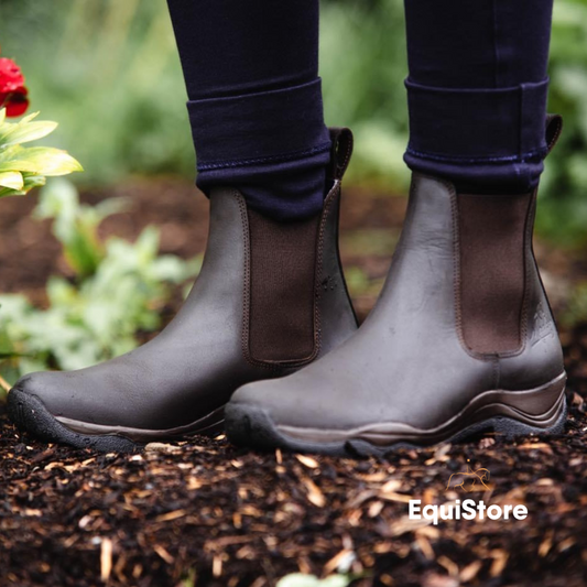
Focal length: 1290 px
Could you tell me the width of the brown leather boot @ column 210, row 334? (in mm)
88 mm

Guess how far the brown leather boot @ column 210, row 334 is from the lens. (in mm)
1137 mm

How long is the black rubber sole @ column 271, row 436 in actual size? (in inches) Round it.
10 in

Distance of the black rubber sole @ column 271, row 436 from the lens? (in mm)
1024 mm

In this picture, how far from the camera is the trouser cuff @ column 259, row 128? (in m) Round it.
1.11 m

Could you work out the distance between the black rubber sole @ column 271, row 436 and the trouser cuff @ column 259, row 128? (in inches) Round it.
11 in

